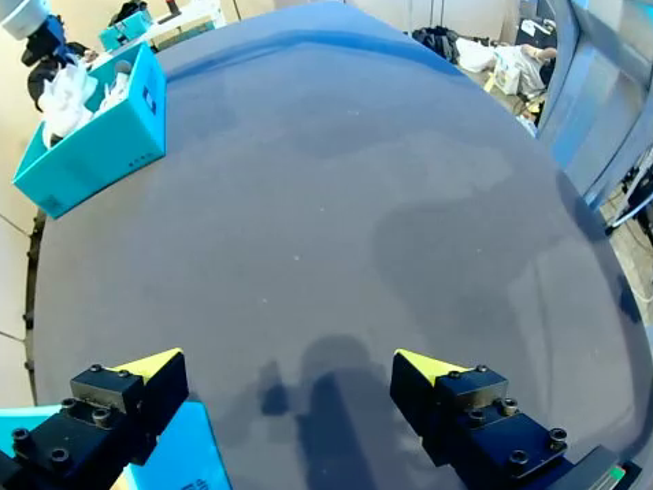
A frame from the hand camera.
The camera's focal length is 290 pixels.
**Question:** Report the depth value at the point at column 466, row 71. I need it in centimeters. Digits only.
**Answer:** 186.6

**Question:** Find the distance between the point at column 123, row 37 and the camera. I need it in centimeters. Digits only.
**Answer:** 105.9

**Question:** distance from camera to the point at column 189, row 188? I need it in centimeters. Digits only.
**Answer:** 39.7

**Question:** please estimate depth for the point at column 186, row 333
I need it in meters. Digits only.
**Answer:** 0.296

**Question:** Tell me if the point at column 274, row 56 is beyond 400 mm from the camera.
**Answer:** yes

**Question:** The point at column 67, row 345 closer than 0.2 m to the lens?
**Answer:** no

